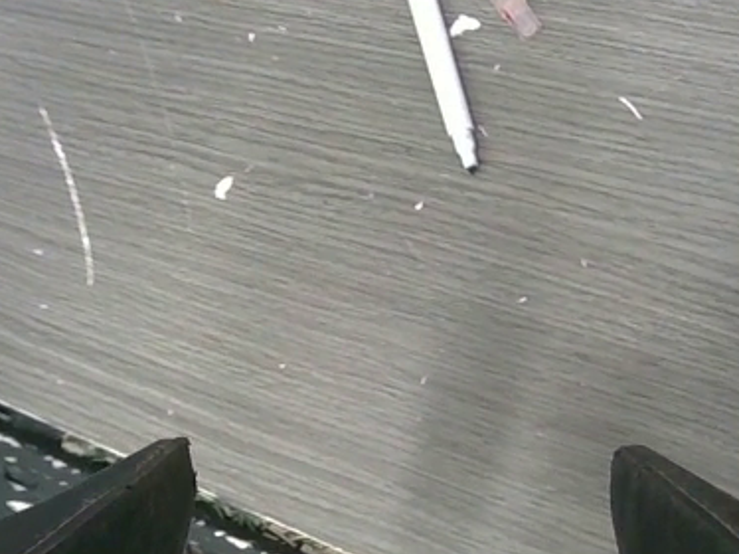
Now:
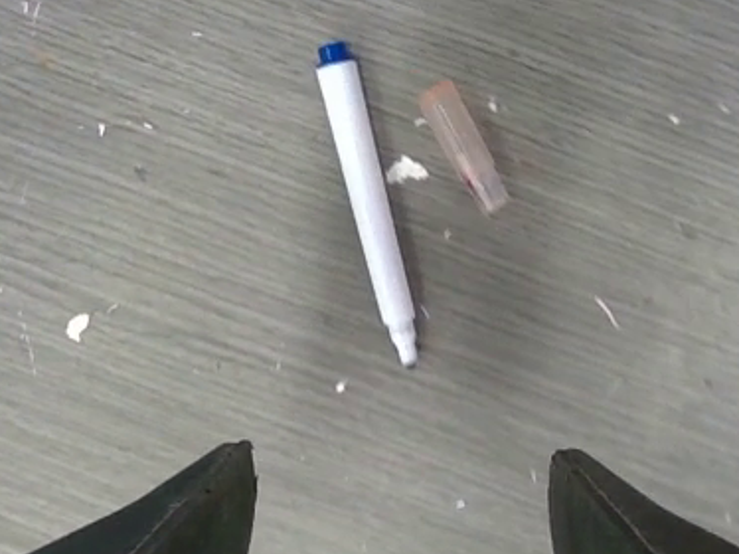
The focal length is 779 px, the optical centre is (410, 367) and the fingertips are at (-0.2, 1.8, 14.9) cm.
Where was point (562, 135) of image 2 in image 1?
out of view
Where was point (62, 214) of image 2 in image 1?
[220, 103]
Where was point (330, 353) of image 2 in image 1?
[411, 178]
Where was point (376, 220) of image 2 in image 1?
[441, 57]
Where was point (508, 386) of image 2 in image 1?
[556, 184]
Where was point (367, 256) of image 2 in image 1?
[437, 94]
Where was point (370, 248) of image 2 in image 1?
[438, 86]
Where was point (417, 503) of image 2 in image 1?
[485, 302]
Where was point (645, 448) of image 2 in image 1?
[681, 223]
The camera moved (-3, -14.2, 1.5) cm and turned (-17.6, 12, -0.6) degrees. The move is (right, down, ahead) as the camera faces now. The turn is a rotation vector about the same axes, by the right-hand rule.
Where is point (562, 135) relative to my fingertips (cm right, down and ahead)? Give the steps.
Same point in image 1: out of view, so can't triangulate
Depth ~ 19.5 cm
Right of the camera = (x - centre x) * depth / focal length = (562 - 410) * 19.5 / 779 = 3.8 cm
Down from the camera = (y - centre y) * depth / focal length = (135 - 367) * 19.5 / 779 = -5.8 cm
Offset = (right, down, depth) - fingertips = (3.8, -5.8, 19.5) - (-0.2, 1.8, 14.9) = (4.0, -7.6, 4.6) cm
Between the fingers? no
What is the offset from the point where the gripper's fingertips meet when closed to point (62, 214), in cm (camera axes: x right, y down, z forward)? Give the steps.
Same point in image 1: (220, 103)
Lens distortion: small
Without the rotation = (220, 103) rotated by (17.6, -12, 0.6) degrees = (-17, -251)
Shift in y = -251 - 214 = -465 px
Pixels from centre = -251 - 367 = -618 px
Depth = (focal length * move down - pixels from centre * move ahead) / shift = (779 * (-14.2) - (-618) * 1.5) / (-465) = (-11061.8 - (-927)) / (-465) = -10134.8 / (-465) = 21.8 cm
Right of the camera = (x - centre x) * depth / focal length = (62 - 410) * 21.8 / 779 = -9.7 cm
Down from the camera = (y - centre y) * depth / focal length = (214 - 367) * 21.8 / 779 = -4.3 cm
Offset = (right, down, depth) - fingertips = (-9.7, -4.3, 21.8) - (-0.2, 1.8, 14.9) = (-9.5, -6.1, 6.9) cm
Between the fingers? no
